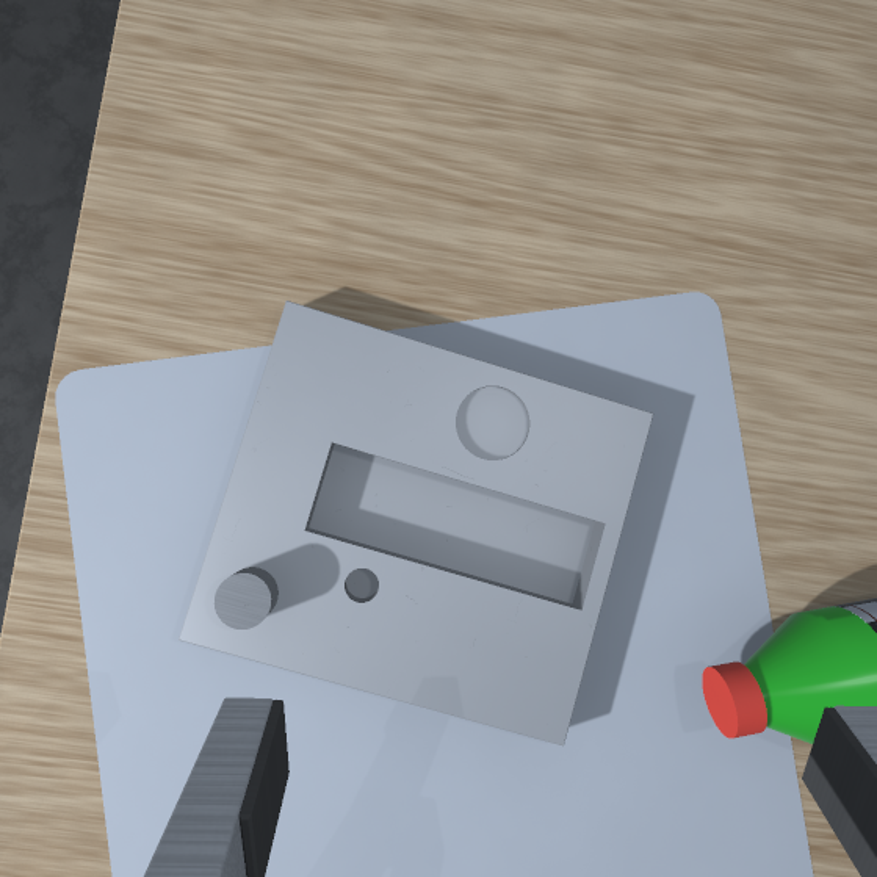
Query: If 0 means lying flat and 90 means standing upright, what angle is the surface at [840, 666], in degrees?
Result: About 43°.
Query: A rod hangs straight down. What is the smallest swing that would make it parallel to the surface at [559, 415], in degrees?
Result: About 90°.
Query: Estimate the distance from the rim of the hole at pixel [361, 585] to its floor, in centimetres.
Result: About 1 cm.
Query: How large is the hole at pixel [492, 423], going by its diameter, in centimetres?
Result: About 3 cm.
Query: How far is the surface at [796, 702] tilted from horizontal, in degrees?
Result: About 30°.
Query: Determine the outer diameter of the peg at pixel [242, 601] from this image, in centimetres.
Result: About 2 cm.
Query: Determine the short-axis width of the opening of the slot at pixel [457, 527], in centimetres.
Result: About 4 cm.
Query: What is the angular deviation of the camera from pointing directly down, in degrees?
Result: About 5°.
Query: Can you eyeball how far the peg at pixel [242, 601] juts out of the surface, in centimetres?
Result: About 2 cm.
